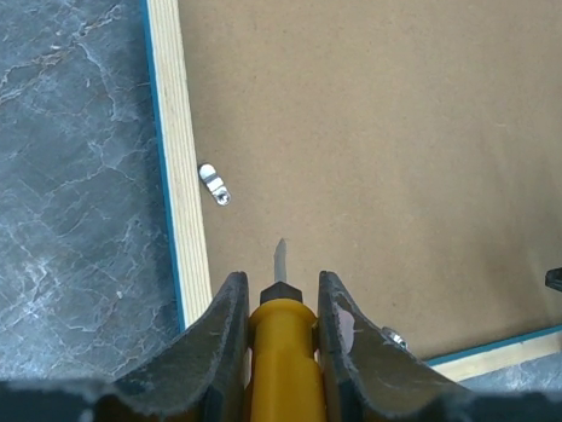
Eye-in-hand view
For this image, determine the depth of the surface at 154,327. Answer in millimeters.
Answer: 275
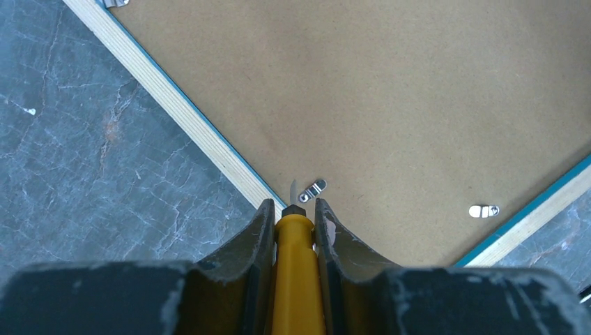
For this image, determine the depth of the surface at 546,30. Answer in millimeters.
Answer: 207
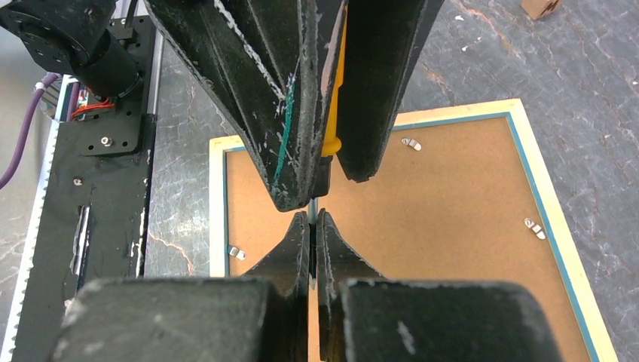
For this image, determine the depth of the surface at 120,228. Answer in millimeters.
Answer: 345
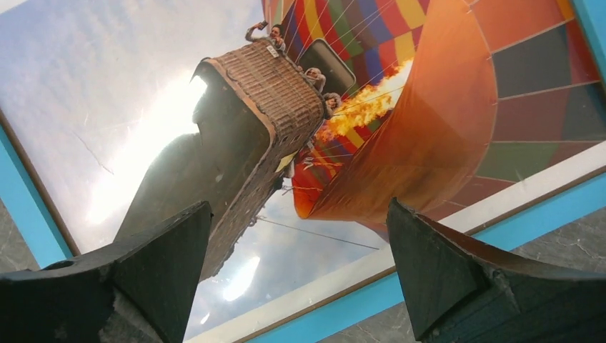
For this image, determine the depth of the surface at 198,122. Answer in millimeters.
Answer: 220
